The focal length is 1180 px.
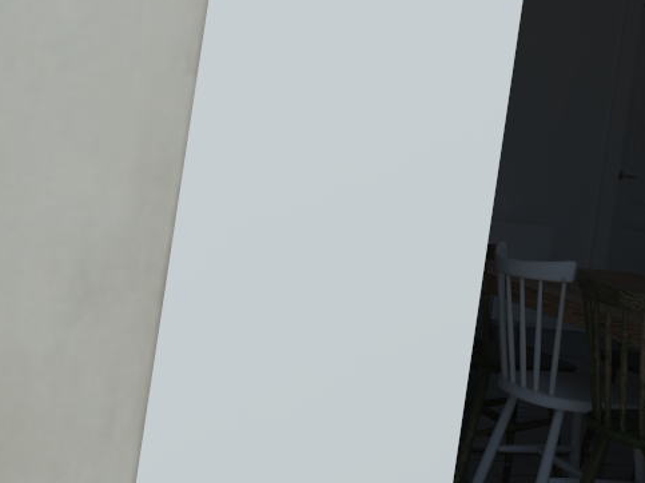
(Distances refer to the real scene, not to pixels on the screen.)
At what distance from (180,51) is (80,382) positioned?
277mm

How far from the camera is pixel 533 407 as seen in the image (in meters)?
5.42

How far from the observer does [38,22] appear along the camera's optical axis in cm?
93

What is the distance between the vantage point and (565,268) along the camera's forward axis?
131 inches

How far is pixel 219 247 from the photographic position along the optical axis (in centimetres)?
110

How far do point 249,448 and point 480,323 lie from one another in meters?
3.43

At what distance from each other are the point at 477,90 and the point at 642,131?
7407 millimetres

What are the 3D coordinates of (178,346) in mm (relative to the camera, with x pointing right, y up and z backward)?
(-128, -93, -1096)

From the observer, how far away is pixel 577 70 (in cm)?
792

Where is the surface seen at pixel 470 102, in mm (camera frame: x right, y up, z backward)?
(147, 138, -1157)

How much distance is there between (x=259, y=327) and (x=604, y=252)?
7.31 m

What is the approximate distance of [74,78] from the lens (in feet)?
3.10

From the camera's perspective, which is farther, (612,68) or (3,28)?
(612,68)

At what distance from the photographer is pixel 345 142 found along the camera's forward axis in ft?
3.68

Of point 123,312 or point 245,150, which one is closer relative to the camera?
point 123,312

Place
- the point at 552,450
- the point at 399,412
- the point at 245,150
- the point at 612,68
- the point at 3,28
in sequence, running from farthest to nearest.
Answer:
the point at 612,68 > the point at 552,450 > the point at 399,412 > the point at 245,150 > the point at 3,28

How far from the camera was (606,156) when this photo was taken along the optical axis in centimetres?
805

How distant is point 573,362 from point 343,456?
5883 millimetres

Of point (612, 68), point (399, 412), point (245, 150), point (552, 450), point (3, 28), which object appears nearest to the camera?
point (3, 28)

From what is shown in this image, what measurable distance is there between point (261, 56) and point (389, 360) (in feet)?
1.06

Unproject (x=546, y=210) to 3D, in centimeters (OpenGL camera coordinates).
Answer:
(154, 21, -798)

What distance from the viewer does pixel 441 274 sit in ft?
3.84

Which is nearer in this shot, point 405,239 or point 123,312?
point 123,312
